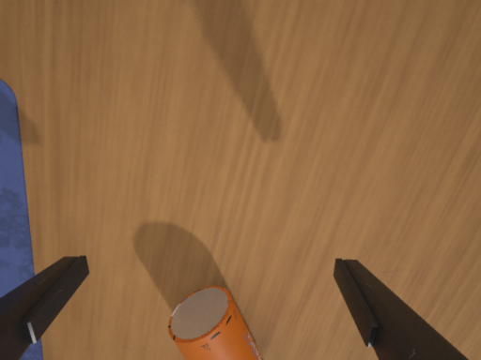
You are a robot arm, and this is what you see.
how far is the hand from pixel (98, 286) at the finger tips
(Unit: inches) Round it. The gap is 3 inches.
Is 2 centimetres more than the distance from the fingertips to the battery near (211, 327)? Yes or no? No
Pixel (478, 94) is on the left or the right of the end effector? Easy: right.
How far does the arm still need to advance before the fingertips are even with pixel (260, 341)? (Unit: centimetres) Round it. About 3 centimetres.
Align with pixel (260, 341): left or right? That's right.
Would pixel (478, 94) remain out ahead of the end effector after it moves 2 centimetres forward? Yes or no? Yes
